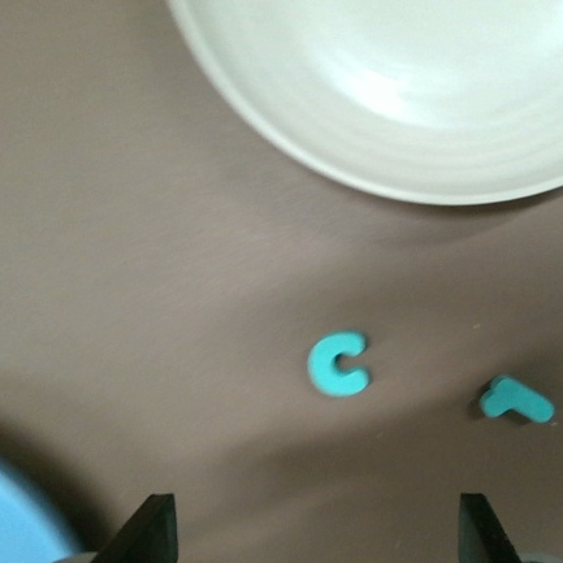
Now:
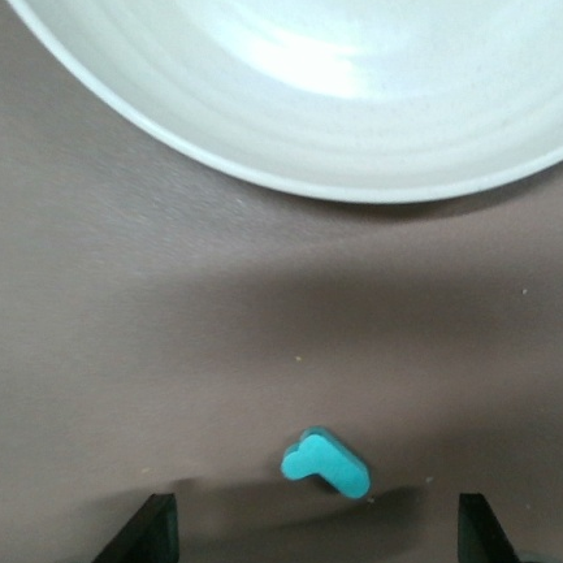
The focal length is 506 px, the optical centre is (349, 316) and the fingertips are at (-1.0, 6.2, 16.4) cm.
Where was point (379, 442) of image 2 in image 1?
[555, 373]
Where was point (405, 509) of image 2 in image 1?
out of view
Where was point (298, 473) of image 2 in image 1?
[496, 411]
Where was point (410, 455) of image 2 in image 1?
out of view
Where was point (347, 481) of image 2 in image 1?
[536, 410]
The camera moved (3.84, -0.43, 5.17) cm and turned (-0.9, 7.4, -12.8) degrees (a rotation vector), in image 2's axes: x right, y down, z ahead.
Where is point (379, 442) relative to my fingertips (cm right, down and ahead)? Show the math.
Match in image 1: (555, 373)
Lens distortion: small
With the camera's turn undone = (555, 373) rotated by (0.9, -7.4, 12.8) degrees = (467, 398)
Parallax in x = 467 - 379 = 88 px
Pixels from centre = 467 - 349 = 118 px
Depth = (focal length · move right - pixels from centre · move ahead) / parallax = (506 · 3.84 - 118 · 5.17) / 88 = (1943.04 - 610.06) / 88 = 1332.98 / 88 = 15.1 cm
Right of the camera = (x - centre x) · depth / focal length = (379 - 349) · 15.1 / 506 = 0.9 cm
Down from the camera = (y - centre y) · depth / focal length = (442 - 316) · 15.1 / 506 = 3.8 cm
Offset = (right, down, depth) - fingertips = (0.9, 3.8, 15.1) - (-1.0, 6.2, 16.4) = (1.9, -2.4, -1.3) cm
Would the fingertips close on that exact spot? no
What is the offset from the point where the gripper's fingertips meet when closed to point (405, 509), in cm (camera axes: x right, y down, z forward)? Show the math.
Match in image 1: out of view, so can't triangulate
Depth ≈ 16.3 cm
Right of the camera = (x - centre x) · depth / focal length = (405 - 349) · 16.3 / 506 = 1.8 cm
Down from the camera = (y - centre y) · depth / focal length = (509 - 316) · 16.3 / 506 = 6.2 cm
Offset = (right, down, depth) - fingertips = (1.8, 6.2, 16.3) - (-1.0, 6.2, 16.4) = (2.8, 0.0, -0.1) cm
Would the fingertips close on that exact spot? maybe
